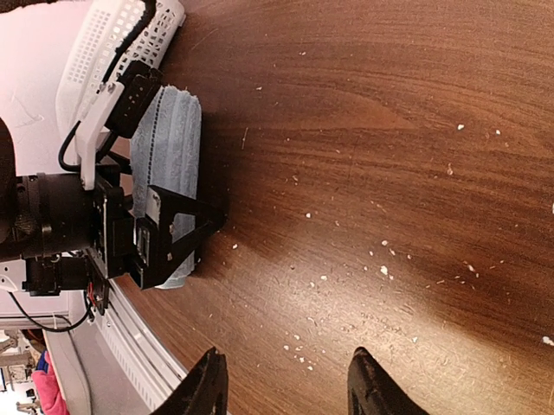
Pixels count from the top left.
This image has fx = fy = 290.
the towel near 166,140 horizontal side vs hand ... Left.
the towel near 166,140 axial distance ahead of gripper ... 0.146 meters.
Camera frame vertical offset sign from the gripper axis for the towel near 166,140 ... Up.
